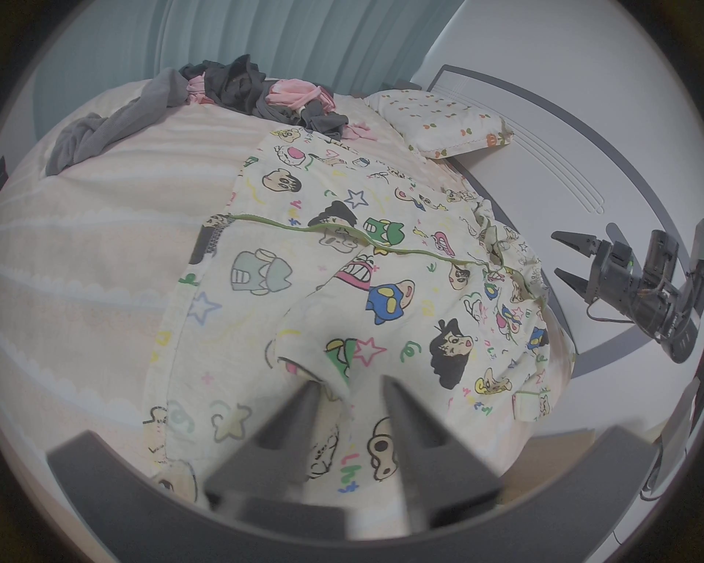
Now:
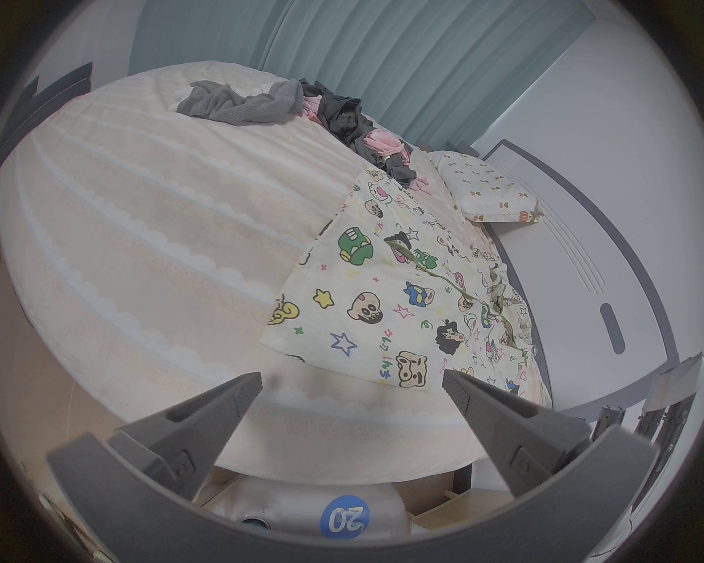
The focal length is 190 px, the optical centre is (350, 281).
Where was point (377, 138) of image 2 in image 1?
[281, 89]
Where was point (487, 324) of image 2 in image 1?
[493, 292]
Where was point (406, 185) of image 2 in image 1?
[337, 135]
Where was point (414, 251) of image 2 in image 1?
[363, 224]
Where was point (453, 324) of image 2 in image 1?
[453, 324]
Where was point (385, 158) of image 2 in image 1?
[299, 111]
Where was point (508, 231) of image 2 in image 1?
[477, 160]
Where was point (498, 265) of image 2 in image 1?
[481, 203]
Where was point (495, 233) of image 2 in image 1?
[464, 166]
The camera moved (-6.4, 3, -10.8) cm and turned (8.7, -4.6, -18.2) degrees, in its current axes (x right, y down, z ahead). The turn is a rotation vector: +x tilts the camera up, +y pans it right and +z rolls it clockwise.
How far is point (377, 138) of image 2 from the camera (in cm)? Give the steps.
In image 1: (281, 89)
Lens distortion: too large to triangulate
Estimated depth ~ 41.0 cm
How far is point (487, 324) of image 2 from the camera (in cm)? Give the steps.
In image 1: (493, 292)
Lens distortion: too large to triangulate
Estimated depth ~ 30.5 cm
